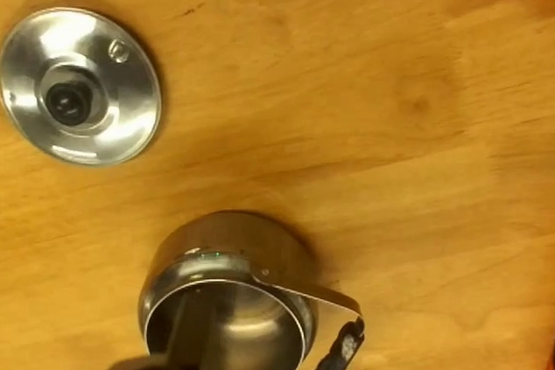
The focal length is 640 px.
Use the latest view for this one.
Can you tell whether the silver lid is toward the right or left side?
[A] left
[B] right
A
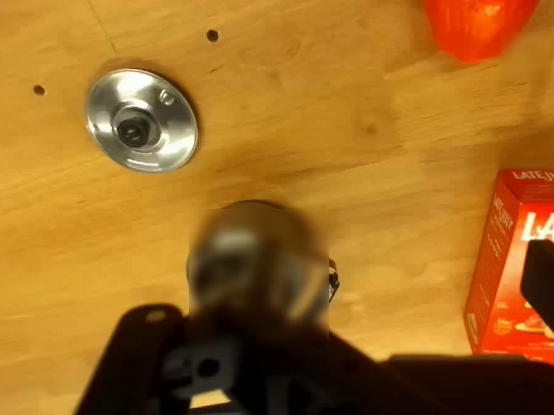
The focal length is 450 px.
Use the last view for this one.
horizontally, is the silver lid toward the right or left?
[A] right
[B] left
B
